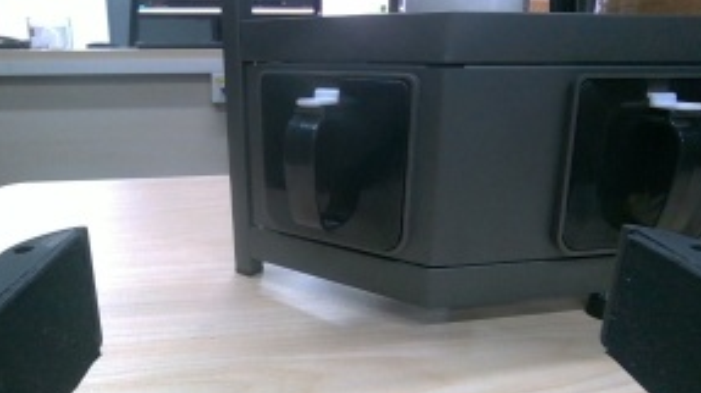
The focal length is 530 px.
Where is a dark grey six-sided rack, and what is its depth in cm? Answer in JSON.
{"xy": [514, 147], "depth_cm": 18.5}
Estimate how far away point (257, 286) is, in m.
0.240
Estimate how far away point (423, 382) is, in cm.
17.4
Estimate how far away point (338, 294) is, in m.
0.233
